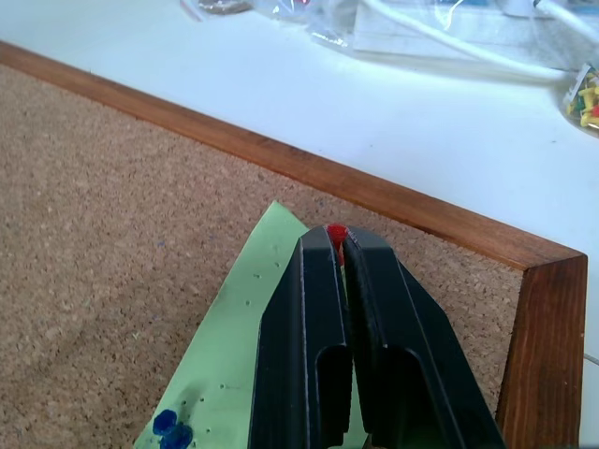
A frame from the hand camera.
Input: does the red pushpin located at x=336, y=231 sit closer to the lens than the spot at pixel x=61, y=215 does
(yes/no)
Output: Yes
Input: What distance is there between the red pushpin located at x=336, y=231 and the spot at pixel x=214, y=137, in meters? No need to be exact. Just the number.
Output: 0.10
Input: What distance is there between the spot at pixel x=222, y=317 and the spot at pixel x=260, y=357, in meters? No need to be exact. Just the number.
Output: 0.06
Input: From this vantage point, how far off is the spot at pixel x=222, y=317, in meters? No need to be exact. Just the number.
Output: 0.12
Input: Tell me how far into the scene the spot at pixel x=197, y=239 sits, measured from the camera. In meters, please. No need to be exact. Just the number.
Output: 0.14
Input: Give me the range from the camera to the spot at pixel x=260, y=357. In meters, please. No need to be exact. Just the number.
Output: 0.06
